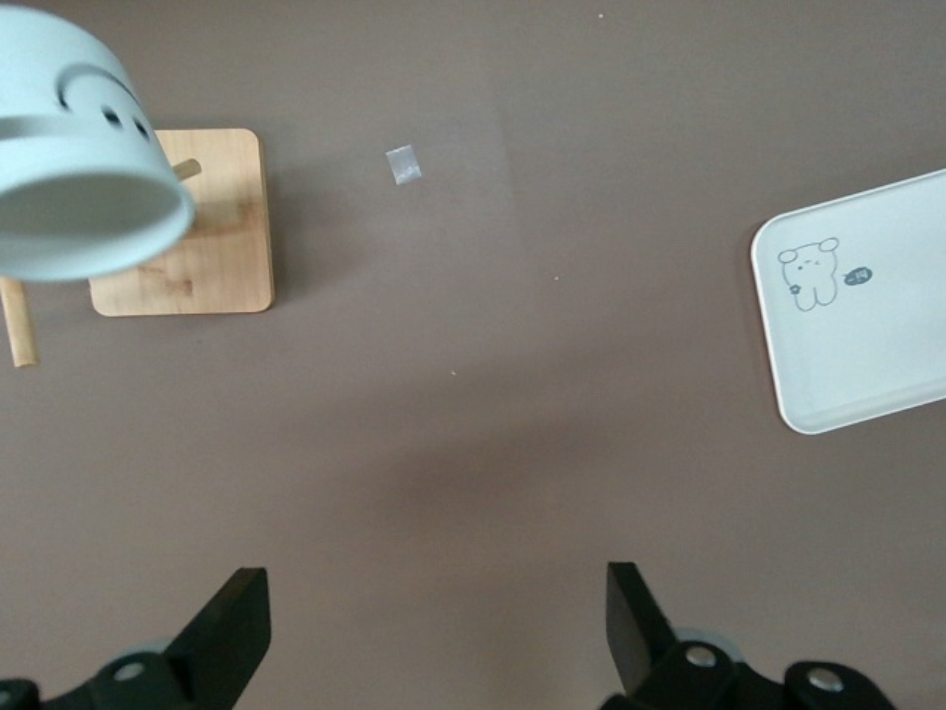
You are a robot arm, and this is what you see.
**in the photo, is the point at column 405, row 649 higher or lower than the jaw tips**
Lower.

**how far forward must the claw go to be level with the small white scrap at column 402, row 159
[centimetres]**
36.7 centimeters.

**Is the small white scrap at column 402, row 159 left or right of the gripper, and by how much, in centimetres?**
Left: 5.7 centimeters.

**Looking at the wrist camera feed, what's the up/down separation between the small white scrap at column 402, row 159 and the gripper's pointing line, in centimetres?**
Up: 21.2 centimeters.

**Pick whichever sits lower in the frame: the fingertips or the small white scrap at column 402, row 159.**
The fingertips.

